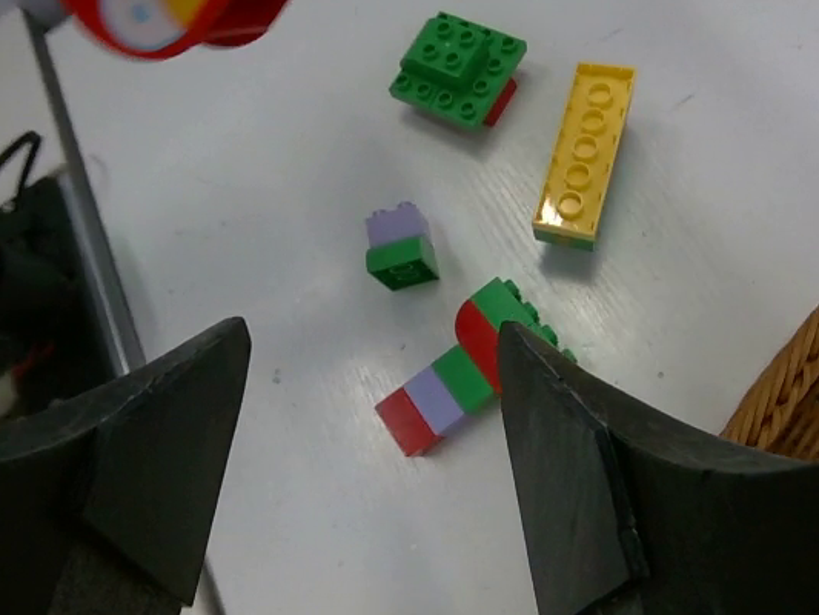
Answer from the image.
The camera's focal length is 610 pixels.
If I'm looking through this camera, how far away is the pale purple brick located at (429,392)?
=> The distance between the camera and the pale purple brick located at (429,392) comes out to 0.318 m.
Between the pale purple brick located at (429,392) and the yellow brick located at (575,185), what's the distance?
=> As the crow flies, the pale purple brick located at (429,392) to the yellow brick located at (575,185) is 0.132 m.
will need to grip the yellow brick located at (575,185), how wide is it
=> The span of the yellow brick located at (575,185) from edge to edge is 0.031 m.
